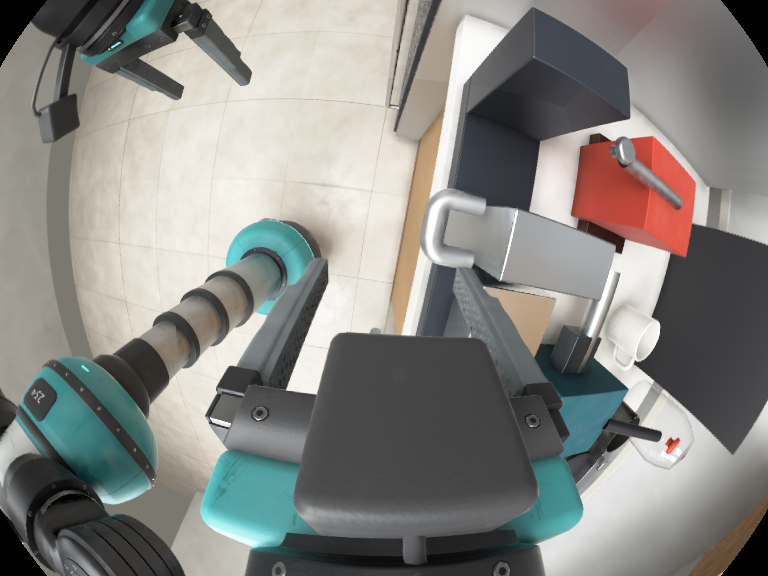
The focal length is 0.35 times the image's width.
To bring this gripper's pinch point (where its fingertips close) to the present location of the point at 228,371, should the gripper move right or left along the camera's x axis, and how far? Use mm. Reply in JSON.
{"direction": "left", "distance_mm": 55}

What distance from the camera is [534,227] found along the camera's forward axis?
15.4cm

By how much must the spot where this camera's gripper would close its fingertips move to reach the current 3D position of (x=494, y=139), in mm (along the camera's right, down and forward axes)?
(131, -174, 106)

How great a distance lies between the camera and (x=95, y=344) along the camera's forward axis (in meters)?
1.388

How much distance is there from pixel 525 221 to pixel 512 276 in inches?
1.48

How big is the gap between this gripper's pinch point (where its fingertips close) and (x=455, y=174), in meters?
0.192

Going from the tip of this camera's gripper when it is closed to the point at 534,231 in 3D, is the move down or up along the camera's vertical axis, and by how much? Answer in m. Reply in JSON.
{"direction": "up", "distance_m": 0.029}

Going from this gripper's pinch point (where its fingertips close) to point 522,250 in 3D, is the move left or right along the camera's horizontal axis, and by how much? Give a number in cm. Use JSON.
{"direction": "right", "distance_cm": 8.6}

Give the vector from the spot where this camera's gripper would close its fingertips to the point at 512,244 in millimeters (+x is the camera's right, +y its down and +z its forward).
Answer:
(78, -19, -11)

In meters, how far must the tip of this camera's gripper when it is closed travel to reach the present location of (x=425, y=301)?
0.197

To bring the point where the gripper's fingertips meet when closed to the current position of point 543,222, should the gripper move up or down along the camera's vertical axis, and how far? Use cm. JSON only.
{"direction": "up", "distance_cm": 3.5}

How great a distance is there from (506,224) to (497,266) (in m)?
0.029

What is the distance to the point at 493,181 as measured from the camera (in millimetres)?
291

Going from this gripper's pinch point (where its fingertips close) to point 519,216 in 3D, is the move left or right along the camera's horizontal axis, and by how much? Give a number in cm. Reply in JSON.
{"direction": "right", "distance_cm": 8.2}

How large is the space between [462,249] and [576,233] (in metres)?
0.090

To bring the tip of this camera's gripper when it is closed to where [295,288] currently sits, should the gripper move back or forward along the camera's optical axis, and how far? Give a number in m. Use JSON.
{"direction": "back", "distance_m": 0.042}

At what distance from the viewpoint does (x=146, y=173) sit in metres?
1.037

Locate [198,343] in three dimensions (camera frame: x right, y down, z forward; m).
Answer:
(-0.348, 0.104, 0.410)

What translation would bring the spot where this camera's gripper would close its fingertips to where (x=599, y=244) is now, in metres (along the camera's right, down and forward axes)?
(0.162, -0.025, -0.010)

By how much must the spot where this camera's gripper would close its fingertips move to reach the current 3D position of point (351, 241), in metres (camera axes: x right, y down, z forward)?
(-0.158, -0.209, 1.066)
